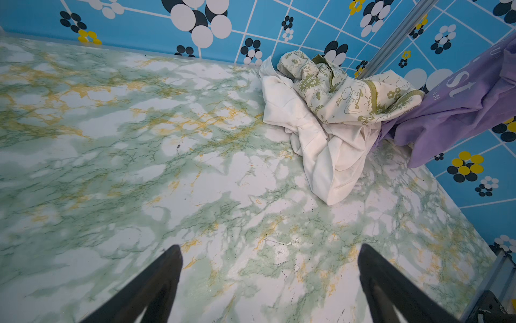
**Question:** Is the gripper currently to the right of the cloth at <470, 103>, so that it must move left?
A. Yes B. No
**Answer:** B.

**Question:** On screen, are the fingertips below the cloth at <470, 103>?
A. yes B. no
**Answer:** A.

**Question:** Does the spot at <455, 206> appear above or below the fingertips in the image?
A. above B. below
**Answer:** A.

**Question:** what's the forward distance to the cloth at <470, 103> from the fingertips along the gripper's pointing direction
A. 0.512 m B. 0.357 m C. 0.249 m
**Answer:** C.

